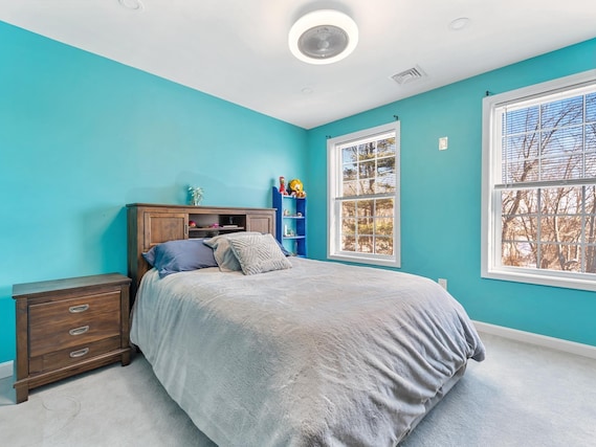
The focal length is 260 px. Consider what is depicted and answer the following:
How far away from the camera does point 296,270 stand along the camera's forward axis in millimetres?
2260

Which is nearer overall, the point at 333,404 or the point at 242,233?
the point at 333,404

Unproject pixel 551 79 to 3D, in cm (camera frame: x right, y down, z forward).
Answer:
(225, -128, 232)

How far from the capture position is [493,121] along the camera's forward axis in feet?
8.70

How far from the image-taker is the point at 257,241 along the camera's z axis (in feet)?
8.01

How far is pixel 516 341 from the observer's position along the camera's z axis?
8.00 ft

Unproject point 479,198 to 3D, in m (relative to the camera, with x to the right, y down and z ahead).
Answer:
(1.87, -0.26, 2.70)

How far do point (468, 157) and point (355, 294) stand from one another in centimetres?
223

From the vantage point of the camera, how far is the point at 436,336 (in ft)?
4.81

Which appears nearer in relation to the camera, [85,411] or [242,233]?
[85,411]

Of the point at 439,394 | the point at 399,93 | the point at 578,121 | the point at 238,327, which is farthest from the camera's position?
the point at 399,93

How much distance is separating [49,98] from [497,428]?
3.80m

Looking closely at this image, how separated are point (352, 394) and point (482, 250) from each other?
8.03 feet

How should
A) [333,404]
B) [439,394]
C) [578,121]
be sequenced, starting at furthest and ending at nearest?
[578,121]
[439,394]
[333,404]

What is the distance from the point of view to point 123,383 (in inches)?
72.7

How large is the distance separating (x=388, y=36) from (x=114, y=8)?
2018 millimetres

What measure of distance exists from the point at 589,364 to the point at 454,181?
73.0 inches

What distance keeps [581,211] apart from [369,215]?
2057 mm

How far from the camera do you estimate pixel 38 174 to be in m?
2.11

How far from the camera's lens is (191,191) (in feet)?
9.73

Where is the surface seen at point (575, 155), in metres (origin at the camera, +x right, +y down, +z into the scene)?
(2.42, -0.59, 2.27)

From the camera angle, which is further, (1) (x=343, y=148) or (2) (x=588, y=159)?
(1) (x=343, y=148)

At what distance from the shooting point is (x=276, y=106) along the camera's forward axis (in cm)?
346
